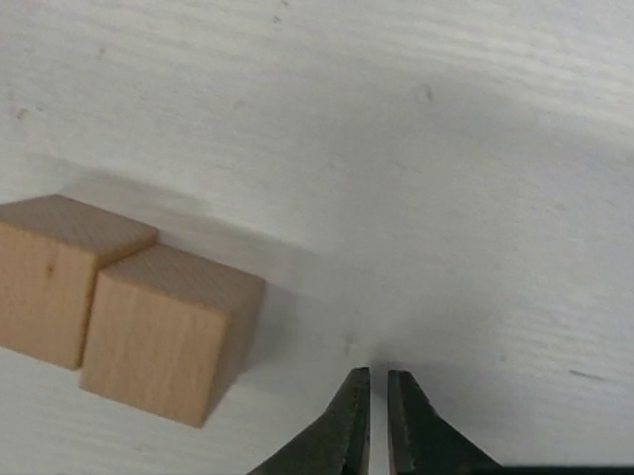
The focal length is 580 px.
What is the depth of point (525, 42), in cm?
12.7
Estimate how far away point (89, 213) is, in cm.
14.0
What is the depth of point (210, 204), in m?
0.144
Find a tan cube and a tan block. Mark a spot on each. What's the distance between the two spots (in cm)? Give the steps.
Tan cube: at (174, 313), depth ≈ 12.5 cm
Tan block: at (34, 255), depth ≈ 12.1 cm
Difference in the image plane ≈ 3.1 cm
Depth difference = 12.5 - 12.1 = 0.4 cm
Distance = √(difference in the image plane² + depth difference²) = √(3.1² + 0.4²) = 3.1 cm
